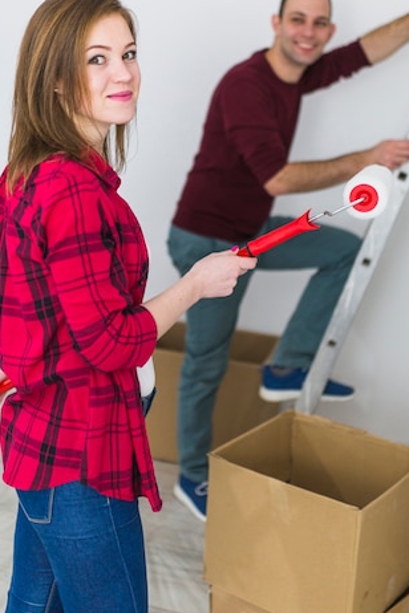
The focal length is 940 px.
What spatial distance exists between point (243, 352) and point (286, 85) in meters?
0.90

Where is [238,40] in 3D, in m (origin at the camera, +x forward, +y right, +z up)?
(2.69, 0.10, 0.77)

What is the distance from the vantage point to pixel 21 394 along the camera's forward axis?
1329 mm

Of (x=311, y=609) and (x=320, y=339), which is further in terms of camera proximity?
(x=320, y=339)

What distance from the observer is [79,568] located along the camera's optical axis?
1319 mm

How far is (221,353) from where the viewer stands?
2493 millimetres

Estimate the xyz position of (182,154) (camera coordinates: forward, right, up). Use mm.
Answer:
(2856, -67, 462)

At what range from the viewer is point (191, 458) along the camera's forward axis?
2.55 m

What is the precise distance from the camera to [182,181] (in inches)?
113

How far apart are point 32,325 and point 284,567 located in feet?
2.57

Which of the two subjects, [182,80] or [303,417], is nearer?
[303,417]

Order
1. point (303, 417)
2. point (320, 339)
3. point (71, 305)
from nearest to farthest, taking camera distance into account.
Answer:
1. point (71, 305)
2. point (303, 417)
3. point (320, 339)

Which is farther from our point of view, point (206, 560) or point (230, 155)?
point (230, 155)

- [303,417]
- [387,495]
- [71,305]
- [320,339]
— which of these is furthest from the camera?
[320,339]

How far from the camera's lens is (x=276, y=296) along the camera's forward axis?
291 cm

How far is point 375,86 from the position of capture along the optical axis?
103 inches

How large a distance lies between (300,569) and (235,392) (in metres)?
1.00

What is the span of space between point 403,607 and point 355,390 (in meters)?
1.08

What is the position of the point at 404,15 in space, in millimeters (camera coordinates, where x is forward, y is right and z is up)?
(2410, 517, 753)

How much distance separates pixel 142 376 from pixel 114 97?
41 centimetres

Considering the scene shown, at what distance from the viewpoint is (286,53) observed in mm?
2324

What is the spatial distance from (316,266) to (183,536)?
774mm

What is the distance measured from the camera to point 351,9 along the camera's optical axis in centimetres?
256
